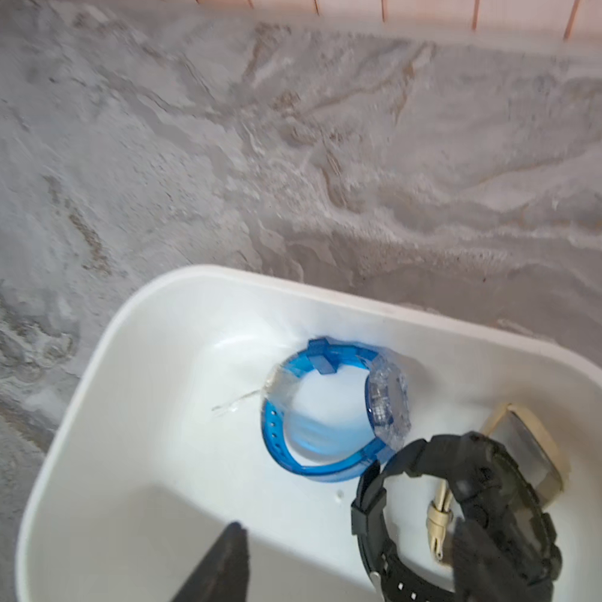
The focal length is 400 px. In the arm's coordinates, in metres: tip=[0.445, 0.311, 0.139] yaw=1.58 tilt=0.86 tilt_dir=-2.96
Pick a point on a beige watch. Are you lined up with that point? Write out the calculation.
Beige watch: at (515, 427)
Spot straight below the gripper: (402, 515)
Offset right in the image ≈ 0.056 m
Offset up in the image ≈ 0.036 m
Image right, in the arm's axes = (cos(yaw), sin(yaw)) = (cos(1.58), sin(1.58)) = (-0.009, 1.000)
Image up, in the arm's axes = (-sin(yaw), cos(yaw)) = (-1.000, -0.009)
Move = offset right × image right + offset up × image up = 0.056 × (-0.009, 1.000) + 0.036 × (-1.000, -0.009) = (-0.037, 0.056) m
New position = tip + move = (0.445, 0.311) + (-0.037, 0.056) = (0.408, 0.367) m
Length of the move = √((-0.037)² + 0.056²) = 0.067 m
Lined up (within 0.02 m)? 0.067 ≥ 0.02, so no
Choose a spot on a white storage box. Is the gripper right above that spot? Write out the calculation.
White storage box: at (159, 467)
Spot straight below the gripper: (402, 515)
Offset right in the image ≈ -0.133 m
Offset up in the image ≈ 0.021 m
Image right, in the arm's axes = (cos(yaw), sin(yaw)) = (cos(1.58), sin(1.58)) = (-0.009, 1.000)
Image up, in the arm's axes = (-sin(yaw), cos(yaw)) = (-1.000, -0.009)
Move = offset right × image right + offset up × image up = -0.133 × (-0.009, 1.000) + 0.021 × (-1.000, -0.009) = (-0.020, -0.133) m
New position = tip + move = (0.445, 0.311) + (-0.020, -0.133) = (0.425, 0.178) m
Length of the move = √((-0.020)² + (-0.133)²) = 0.134 m
Lined up (within 0.02 m)? 0.134 ≥ 0.02, so no
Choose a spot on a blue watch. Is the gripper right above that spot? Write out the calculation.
Blue watch: at (327, 355)
Spot straight below the gripper: (402, 515)
Offset right in the image ≈ -0.036 m
Offset up in the image ≈ 0.075 m
Image right, in the arm's axes = (cos(yaw), sin(yaw)) = (cos(1.58), sin(1.58)) = (-0.009, 1.000)
Image up, in the arm's axes = (-sin(yaw), cos(yaw)) = (-1.000, -0.009)
Move = offset right × image right + offset up × image up = -0.036 × (-0.009, 1.000) + 0.075 × (-1.000, -0.009) = (-0.075, -0.037) m
New position = tip + move = (0.445, 0.311) + (-0.075, -0.037) = (0.370, 0.274) m
Length of the move = √((-0.075)² + (-0.037)²) = 0.084 m
Lined up (within 0.02 m)? 0.084 ≥ 0.02, so no
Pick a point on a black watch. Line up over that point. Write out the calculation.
Black watch: at (467, 460)
Spot straight below the gripper: (402, 515)
Offset right in the image ≈ 0.031 m
Offset up in the image ≈ 0.022 m
Image right, in the arm's axes = (cos(yaw), sin(yaw)) = (cos(1.58), sin(1.58)) = (-0.009, 1.000)
Image up, in the arm's axes = (-sin(yaw), cos(yaw)) = (-1.000, -0.009)
Move = offset right × image right + offset up × image up = 0.031 × (-0.009, 1.000) + 0.022 × (-1.000, -0.009) = (-0.022, 0.031) m
New position = tip + move = (0.445, 0.311) + (-0.022, 0.031) = (0.423, 0.342) m
Length of the move = √((-0.022)² + 0.031²) = 0.038 m
Lined up before moving (within 0.02 m)? 0.038 ≥ 0.02, so no
